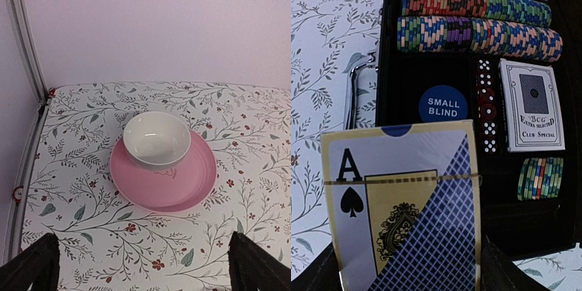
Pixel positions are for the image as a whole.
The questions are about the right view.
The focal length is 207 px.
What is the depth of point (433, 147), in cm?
8.0
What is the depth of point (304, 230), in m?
0.201
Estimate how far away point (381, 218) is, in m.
0.077
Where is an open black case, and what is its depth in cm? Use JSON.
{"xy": [400, 82], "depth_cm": 19.3}
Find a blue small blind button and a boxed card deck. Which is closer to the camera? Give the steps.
Blue small blind button: pixel (447, 107), depth ≈ 19.4 cm
Boxed card deck: pixel (406, 206), depth ≈ 7.8 cm
Compare the depths: 7.8 < 19.4
Closer to the camera: boxed card deck
